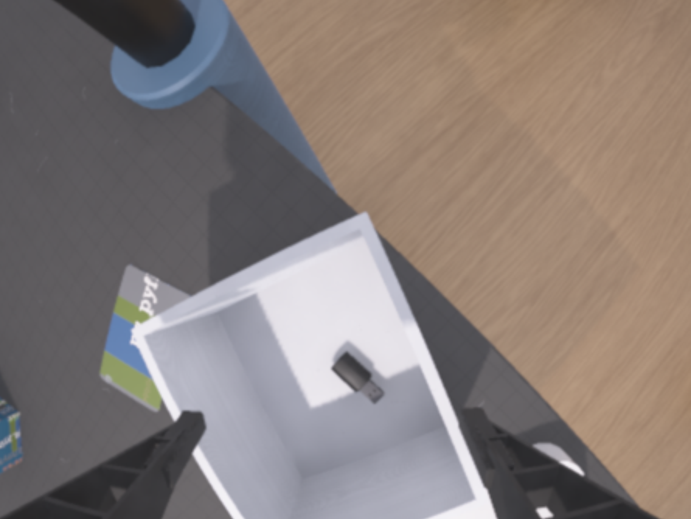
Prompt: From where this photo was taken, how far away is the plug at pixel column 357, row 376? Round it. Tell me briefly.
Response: 20 cm.

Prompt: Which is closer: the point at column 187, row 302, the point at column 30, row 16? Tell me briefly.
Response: The point at column 187, row 302, it seems.

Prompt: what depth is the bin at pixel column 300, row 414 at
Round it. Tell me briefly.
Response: About 21 cm from the camera.

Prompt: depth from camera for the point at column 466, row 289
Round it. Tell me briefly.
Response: Roughly 101 cm.

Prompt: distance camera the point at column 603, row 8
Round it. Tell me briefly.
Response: Depth: 98 cm.

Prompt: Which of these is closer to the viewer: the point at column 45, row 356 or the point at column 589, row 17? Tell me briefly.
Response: Going with the point at column 45, row 356.

